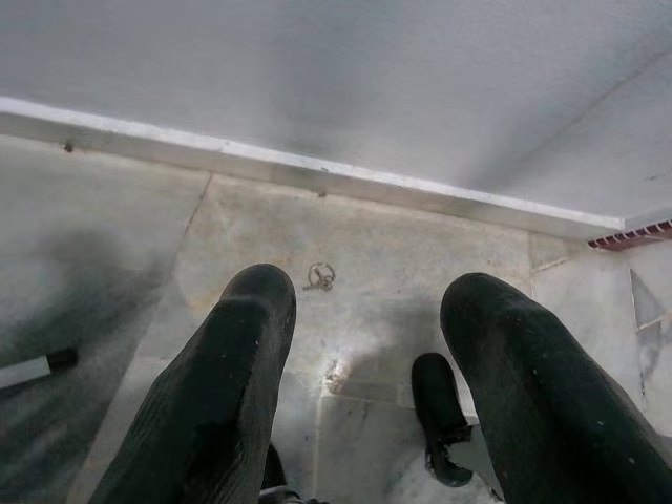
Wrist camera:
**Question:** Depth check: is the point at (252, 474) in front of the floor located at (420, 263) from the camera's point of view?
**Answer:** Yes

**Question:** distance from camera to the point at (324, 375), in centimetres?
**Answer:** 64.4 cm

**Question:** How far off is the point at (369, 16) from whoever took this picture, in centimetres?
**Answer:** 34.4 cm

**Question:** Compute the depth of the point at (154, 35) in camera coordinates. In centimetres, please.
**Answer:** 39.2 cm

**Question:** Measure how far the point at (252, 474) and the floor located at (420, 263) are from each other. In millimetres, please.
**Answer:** 654 mm

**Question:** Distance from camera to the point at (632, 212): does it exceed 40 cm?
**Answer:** Yes

